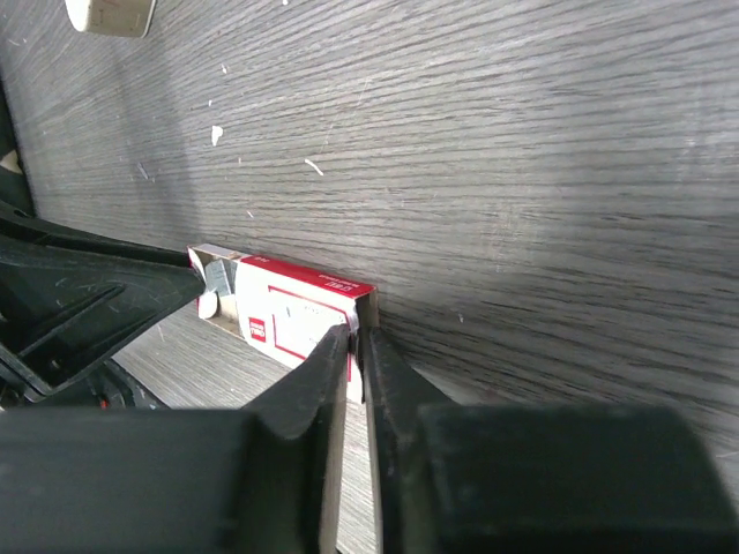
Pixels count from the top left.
From where this photo was taken, how far away is pixel x=165, y=144?
Options: 15.1 in | 5.4 in | 3.2 in | 9.0 in
9.0 in
Distance from camera: which is greater, pixel x=472, y=64 or pixel x=724, y=286?
Options: pixel x=472, y=64 | pixel x=724, y=286
pixel x=472, y=64
Is pixel x=398, y=349 or is pixel x=558, y=166 the farther one from the camera?
Options: pixel x=398, y=349 | pixel x=558, y=166
pixel x=398, y=349
